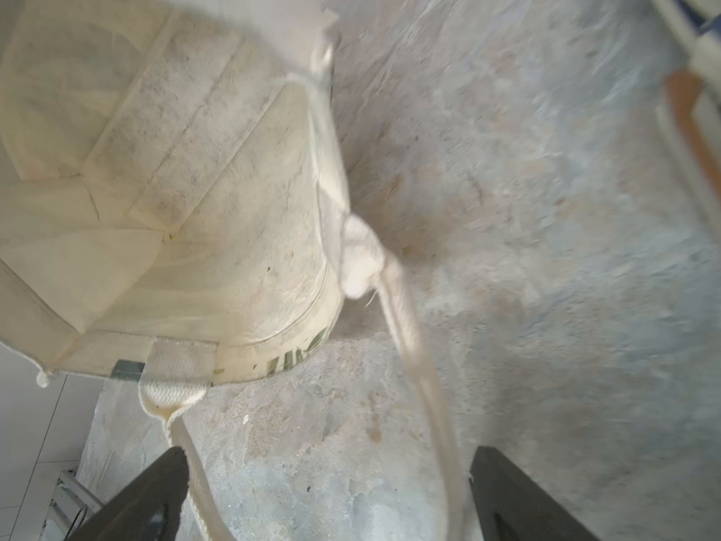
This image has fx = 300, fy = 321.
Point [505, 190]: more than 11 cm from the lens or not? -> Yes
need distance point [573, 34] to point [513, 50]
[centimeters] Digits only. -> 3.6
Is point [684, 307] located more distant from the camera compared to point [513, 50]? -> No
Camera distance of point [492, 455], in centimeters? Digits only. -> 8.8
